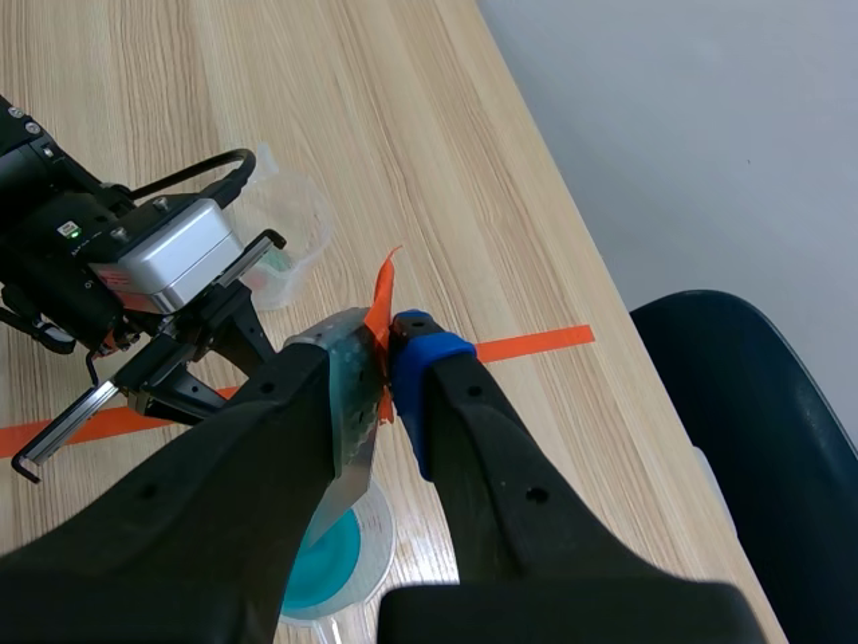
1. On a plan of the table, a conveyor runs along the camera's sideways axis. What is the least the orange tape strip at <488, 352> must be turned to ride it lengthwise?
18 deg
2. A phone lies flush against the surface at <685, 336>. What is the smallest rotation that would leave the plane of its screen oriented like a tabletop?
65 deg
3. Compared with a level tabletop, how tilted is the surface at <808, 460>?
41 deg
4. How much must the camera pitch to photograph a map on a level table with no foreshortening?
33 deg
